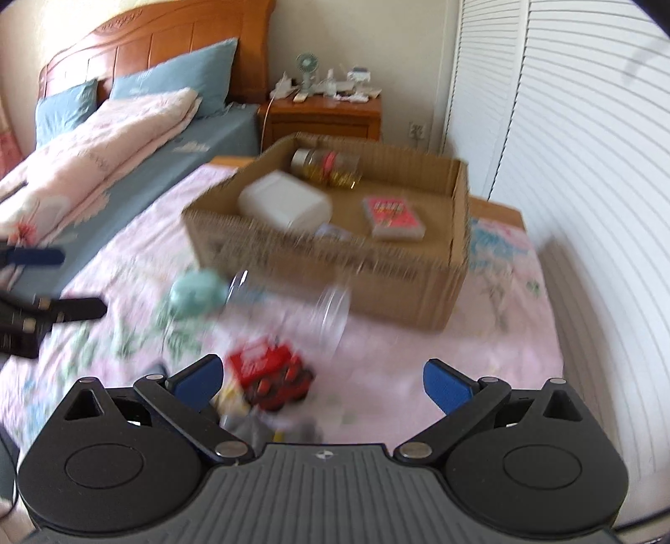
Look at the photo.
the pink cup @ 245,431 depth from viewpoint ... not in the image
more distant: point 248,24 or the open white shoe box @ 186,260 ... not in view
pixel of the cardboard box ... 419,289
